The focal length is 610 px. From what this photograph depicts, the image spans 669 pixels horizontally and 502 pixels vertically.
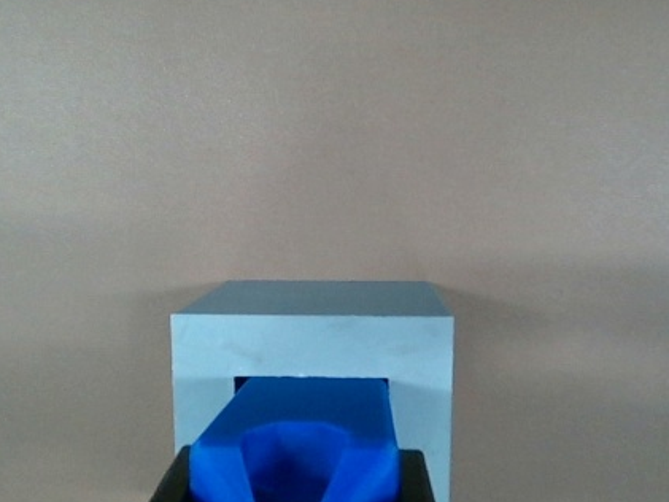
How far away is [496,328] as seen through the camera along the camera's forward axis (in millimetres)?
269

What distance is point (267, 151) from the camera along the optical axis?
26.6cm

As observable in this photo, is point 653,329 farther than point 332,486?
Yes

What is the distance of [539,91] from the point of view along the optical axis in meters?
0.258

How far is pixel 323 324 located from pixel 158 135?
0.416 ft

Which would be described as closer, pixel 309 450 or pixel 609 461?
pixel 309 450

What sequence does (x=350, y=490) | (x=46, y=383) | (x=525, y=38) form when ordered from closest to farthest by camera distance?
(x=350, y=490) → (x=525, y=38) → (x=46, y=383)

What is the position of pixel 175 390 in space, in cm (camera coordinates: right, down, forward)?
(-5.1, 4.5, 19.8)

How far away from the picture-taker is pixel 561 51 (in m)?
0.256

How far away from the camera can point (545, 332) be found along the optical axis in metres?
0.268

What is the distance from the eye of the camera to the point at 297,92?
0.263m

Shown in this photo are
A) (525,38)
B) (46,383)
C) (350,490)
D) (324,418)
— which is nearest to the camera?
(350,490)

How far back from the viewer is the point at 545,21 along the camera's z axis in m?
0.255

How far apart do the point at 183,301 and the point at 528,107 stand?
0.172 m

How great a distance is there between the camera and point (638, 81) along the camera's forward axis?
0.256 m

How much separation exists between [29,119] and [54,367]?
0.364 feet

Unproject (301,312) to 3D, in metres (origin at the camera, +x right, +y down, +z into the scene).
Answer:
(-0.011, 0.020, 0.201)

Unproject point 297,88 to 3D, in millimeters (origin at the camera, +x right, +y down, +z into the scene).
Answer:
(-16, -69, 262)

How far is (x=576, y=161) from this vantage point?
260 millimetres

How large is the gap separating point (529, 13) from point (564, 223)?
0.090 meters

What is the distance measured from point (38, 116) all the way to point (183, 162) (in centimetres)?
6.6

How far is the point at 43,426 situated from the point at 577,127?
27.3 centimetres

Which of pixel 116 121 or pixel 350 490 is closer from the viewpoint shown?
pixel 350 490
